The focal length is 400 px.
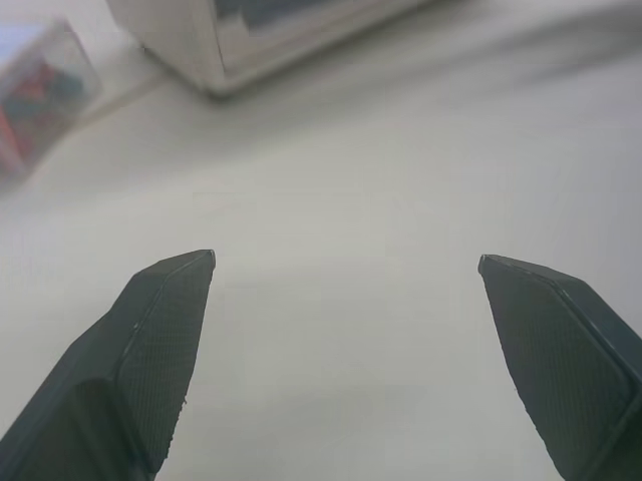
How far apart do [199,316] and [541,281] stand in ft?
0.240

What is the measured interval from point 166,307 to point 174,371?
0.013 m

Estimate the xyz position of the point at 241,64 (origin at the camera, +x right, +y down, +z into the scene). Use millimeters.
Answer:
(-55, -123, 272)

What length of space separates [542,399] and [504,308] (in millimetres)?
22

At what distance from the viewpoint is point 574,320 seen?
67 mm

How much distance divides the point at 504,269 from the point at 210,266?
0.233ft

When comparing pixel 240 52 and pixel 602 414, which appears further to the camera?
pixel 240 52

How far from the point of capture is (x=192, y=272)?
0.285 feet

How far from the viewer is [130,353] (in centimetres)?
6.1

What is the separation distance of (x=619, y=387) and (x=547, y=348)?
0.016m

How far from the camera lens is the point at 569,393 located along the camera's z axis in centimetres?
6.7

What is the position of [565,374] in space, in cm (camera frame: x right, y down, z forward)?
(4.3, 2.3, 6.8)

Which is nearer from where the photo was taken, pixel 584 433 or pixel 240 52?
pixel 584 433

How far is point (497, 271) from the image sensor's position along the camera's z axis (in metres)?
0.095

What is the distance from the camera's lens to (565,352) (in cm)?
6.8

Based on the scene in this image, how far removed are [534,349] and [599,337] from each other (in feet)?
0.054

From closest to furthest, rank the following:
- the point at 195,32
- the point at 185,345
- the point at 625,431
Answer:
the point at 625,431
the point at 185,345
the point at 195,32

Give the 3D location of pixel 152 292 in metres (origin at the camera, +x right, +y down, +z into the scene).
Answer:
(-0.030, 0.009, 0.070)

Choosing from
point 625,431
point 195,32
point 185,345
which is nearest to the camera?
point 625,431

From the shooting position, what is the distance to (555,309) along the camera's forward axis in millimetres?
71

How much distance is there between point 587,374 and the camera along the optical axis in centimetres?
6.3

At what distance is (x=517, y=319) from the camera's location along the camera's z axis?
3.31 inches
